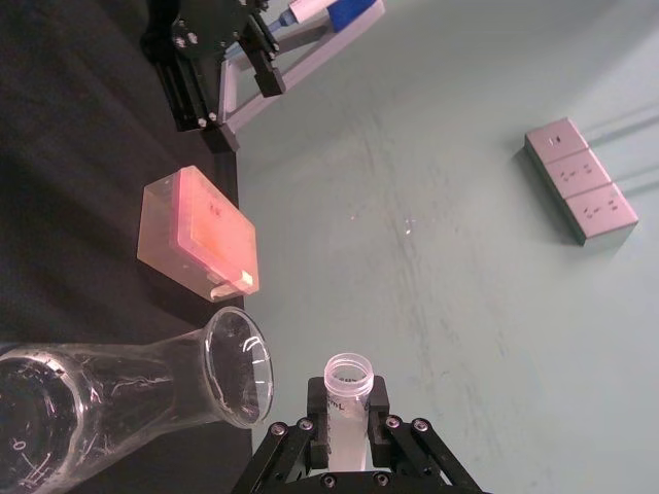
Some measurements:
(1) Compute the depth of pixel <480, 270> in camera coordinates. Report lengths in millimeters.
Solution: 769 millimeters
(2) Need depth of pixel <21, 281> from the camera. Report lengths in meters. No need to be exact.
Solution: 0.24 meters
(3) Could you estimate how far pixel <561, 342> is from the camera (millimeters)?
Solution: 670 millimeters
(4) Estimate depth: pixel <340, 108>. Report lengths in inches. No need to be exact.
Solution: 42 inches
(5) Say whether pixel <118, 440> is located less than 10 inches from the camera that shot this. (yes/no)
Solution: yes
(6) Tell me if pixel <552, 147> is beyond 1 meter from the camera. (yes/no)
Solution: no
